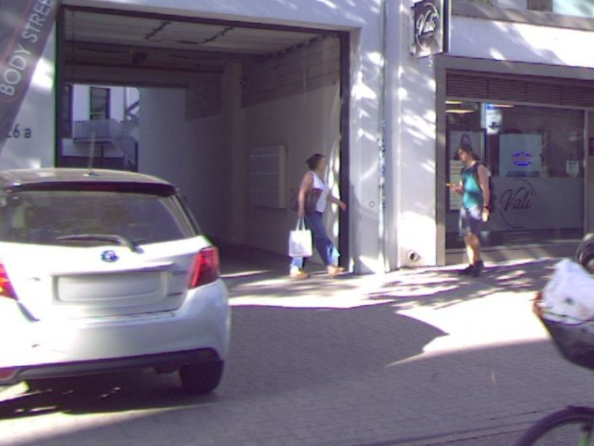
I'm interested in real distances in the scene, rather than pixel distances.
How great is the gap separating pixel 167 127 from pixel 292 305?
52.9 ft

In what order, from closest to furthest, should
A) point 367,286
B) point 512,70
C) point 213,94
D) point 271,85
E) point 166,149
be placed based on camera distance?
1. point 367,286
2. point 512,70
3. point 271,85
4. point 213,94
5. point 166,149

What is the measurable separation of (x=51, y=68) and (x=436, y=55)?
539 centimetres

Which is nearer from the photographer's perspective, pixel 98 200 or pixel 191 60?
pixel 98 200

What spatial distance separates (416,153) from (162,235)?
7707mm

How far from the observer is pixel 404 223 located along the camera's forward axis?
1315 cm

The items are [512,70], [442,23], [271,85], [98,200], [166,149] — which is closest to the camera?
[98,200]

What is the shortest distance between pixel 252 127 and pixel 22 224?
41.9ft

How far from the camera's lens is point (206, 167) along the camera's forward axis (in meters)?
21.8

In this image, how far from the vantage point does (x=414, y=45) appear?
12.6 m

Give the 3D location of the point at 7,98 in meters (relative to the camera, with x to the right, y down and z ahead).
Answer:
(-3.39, -1.45, 11.20)

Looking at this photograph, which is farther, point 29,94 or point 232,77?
point 232,77

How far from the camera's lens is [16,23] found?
36.6 ft

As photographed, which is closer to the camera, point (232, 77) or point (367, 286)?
point (367, 286)

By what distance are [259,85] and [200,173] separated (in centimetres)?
544

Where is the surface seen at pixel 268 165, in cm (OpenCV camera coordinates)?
(-49, -103, 1666)

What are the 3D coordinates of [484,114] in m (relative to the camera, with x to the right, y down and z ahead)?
(3.81, -2.11, 17.20)

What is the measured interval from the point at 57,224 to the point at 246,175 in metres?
13.0

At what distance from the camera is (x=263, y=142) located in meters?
17.0

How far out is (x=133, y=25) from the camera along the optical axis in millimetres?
14567

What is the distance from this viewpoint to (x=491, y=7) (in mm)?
13418

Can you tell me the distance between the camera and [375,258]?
510 inches

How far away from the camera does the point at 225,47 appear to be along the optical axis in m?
17.2
